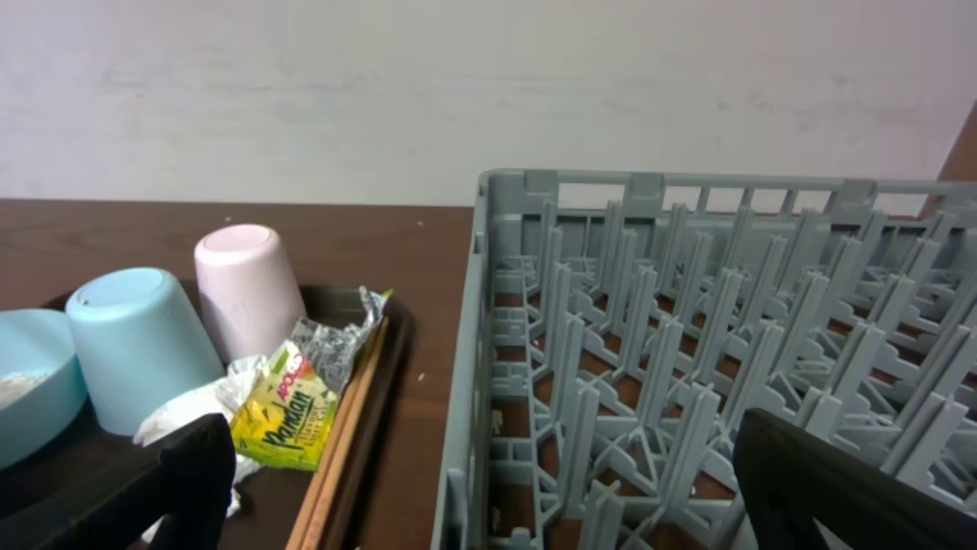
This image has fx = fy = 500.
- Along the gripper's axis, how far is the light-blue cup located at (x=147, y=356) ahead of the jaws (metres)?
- 0.164m
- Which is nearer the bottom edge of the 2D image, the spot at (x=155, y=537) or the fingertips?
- the spot at (x=155, y=537)
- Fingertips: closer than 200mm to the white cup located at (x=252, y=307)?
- no
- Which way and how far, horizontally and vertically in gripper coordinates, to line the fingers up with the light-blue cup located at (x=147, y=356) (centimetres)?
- left by 19.5cm and down by 9.0cm
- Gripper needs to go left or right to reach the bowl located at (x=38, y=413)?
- left
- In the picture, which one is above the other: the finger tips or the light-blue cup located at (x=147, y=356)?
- the light-blue cup located at (x=147, y=356)
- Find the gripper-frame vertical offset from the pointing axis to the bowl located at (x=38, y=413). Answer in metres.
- down by 0.114m
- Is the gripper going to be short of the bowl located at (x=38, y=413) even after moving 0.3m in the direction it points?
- no
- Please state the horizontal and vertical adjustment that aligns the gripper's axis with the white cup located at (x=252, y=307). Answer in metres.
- left by 0.159m and down by 0.090m
